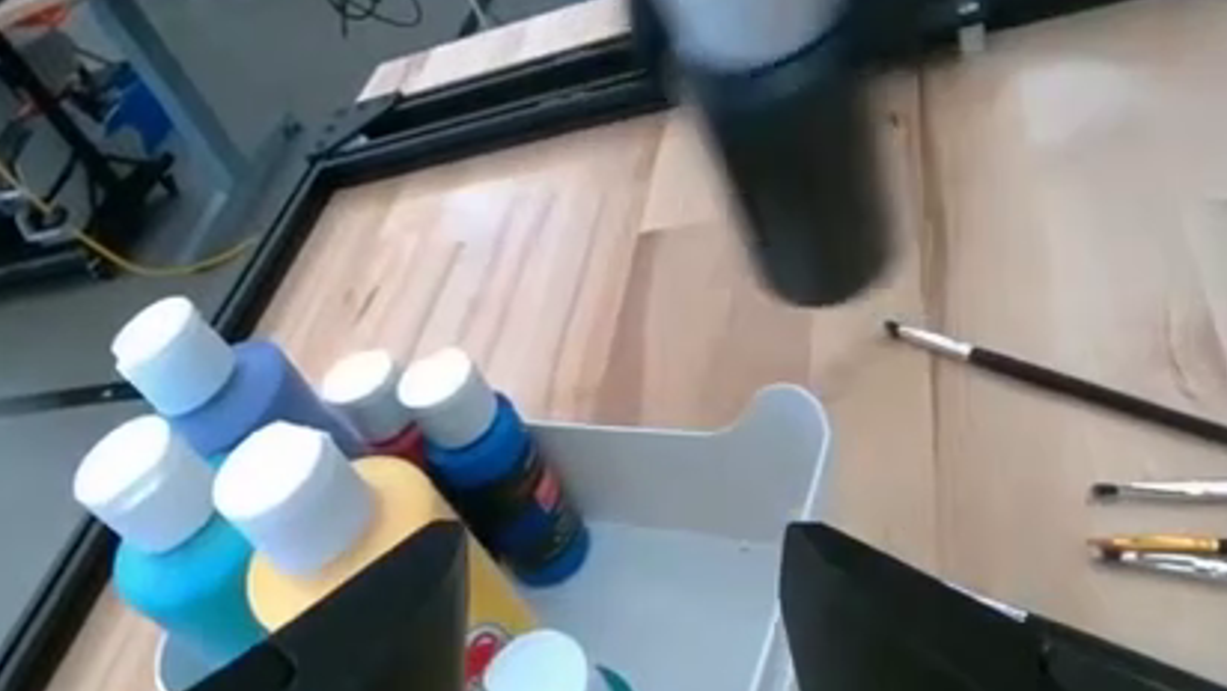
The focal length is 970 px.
The true width of the white cap at 293,498 is 3.2 cm.
The distance from the camera to the white cap at 293,498 is 19.5 cm.
Straight-line distance, the bottle at 492,472 to the white cap at 293,498: 12.9 cm.
The bottle at 492,472 appears at a camera distance of 32.0 cm.
